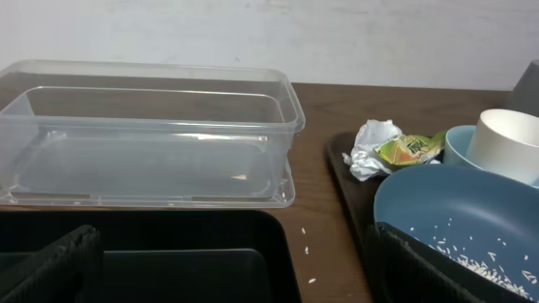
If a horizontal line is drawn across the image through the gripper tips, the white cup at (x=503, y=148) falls above it.
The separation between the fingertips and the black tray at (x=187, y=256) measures 20.0 cm.
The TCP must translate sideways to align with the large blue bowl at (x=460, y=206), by 23.9 cm right.
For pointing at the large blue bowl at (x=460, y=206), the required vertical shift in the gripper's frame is down.
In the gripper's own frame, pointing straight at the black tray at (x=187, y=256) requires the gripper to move down.
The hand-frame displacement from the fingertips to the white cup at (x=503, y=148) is 27.0 cm right, 8.0 cm down and 19.9 cm forward.
